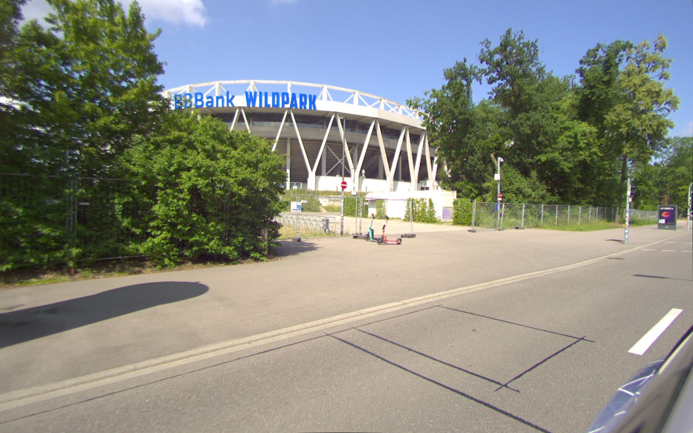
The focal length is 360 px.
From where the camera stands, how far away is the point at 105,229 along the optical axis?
28.5 feet

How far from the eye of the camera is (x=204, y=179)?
893 cm

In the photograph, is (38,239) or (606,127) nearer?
(38,239)

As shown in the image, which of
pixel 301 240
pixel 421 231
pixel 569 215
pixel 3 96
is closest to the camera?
pixel 3 96

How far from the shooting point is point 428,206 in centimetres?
3426

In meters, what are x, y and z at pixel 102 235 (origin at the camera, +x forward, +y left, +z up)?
(8.28, 5.53, -0.52)

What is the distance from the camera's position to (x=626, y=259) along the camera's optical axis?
12685 millimetres

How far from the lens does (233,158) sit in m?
9.64

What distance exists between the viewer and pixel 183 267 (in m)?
8.79

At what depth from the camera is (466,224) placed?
3066cm

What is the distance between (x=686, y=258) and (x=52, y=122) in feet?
62.7

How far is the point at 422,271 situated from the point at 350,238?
860 centimetres

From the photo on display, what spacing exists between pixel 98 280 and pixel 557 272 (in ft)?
35.9

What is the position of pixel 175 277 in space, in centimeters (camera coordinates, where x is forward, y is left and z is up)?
(768, 357, -135)

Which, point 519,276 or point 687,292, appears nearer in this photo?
point 687,292

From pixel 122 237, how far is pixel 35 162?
2.26 meters

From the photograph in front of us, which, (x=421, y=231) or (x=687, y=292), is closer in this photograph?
(x=687, y=292)

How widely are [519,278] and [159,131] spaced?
9.65 meters

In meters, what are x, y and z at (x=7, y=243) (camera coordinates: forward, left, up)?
(7.30, 6.81, -0.62)

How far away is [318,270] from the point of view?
879 centimetres

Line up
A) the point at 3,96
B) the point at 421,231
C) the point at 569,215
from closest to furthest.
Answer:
the point at 3,96 → the point at 421,231 → the point at 569,215

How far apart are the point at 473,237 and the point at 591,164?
32.8 meters

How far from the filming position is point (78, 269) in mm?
7740
